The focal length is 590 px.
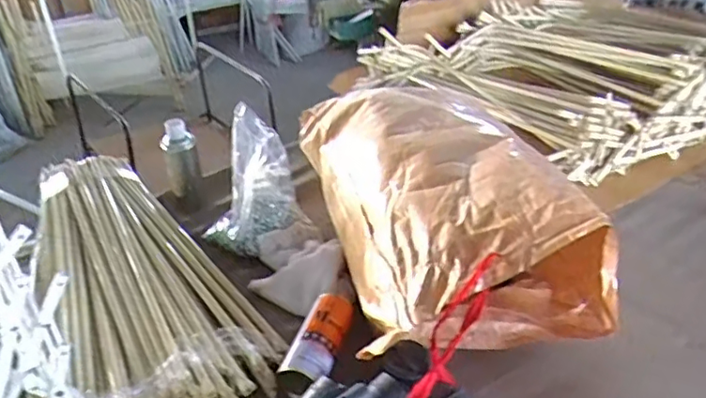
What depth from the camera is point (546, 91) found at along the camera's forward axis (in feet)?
5.327

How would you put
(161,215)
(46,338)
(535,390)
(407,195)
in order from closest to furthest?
(46,338) → (535,390) → (407,195) → (161,215)

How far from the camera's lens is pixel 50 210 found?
3.685 feet

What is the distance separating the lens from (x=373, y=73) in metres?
1.669

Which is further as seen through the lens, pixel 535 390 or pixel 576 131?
pixel 576 131

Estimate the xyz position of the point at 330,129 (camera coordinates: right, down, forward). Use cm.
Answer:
(-4.5, -14.3, 121.1)

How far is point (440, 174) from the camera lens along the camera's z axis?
2.990 ft

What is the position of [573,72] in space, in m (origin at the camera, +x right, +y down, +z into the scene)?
(0.623, -0.358, 1.679)

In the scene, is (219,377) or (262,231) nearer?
(219,377)

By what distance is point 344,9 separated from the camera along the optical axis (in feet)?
6.412

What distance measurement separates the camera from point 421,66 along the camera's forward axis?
5.818 feet

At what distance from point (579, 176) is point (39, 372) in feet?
3.416

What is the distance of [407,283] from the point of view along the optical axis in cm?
80.2

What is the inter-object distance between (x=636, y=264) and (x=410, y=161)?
44.3cm

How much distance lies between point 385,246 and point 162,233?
43.6 cm

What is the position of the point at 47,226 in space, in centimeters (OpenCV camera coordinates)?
(-56.5, 5.1, 109.6)

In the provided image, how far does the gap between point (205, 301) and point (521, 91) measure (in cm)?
104.7

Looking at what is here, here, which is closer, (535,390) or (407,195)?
(535,390)

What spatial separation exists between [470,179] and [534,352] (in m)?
0.261

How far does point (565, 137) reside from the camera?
130.0cm

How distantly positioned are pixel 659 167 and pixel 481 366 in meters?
0.757

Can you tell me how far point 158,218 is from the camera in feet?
3.629

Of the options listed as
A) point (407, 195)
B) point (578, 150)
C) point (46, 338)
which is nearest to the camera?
point (46, 338)
